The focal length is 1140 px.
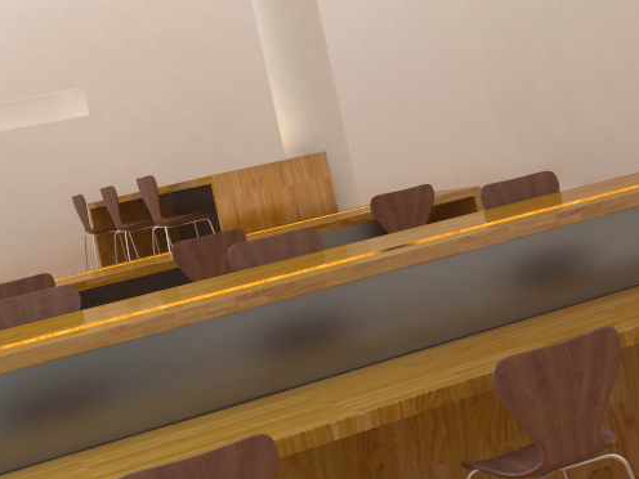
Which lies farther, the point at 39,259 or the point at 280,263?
the point at 39,259

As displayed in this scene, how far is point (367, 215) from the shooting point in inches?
245

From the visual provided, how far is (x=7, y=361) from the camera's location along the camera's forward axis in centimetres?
308

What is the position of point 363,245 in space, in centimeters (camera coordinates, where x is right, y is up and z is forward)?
(16, -2, 416)

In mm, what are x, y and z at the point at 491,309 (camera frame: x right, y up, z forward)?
(554, -225, 3741)

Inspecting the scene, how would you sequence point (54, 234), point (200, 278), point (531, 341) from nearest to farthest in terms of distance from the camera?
point (531, 341)
point (200, 278)
point (54, 234)

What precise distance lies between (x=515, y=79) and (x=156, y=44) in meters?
3.72

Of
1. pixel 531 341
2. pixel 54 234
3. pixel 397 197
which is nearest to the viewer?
pixel 531 341

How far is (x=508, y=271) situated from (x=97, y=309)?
1371mm

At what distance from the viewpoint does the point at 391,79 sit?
31.7ft

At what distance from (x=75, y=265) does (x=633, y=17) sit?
5314 mm

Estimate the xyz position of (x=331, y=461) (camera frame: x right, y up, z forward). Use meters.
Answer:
(0.03, -0.66, 3.44)

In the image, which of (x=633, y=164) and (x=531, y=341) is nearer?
(x=531, y=341)

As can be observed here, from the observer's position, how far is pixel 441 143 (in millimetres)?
9175

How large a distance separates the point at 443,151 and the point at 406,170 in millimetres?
666

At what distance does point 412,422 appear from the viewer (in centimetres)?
356

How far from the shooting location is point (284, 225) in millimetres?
6687

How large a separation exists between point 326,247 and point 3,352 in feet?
12.8

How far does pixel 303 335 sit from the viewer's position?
346 centimetres

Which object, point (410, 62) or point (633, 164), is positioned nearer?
point (633, 164)

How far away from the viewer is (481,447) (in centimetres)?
366

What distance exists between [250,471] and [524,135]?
19.6ft

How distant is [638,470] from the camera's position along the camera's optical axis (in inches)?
154
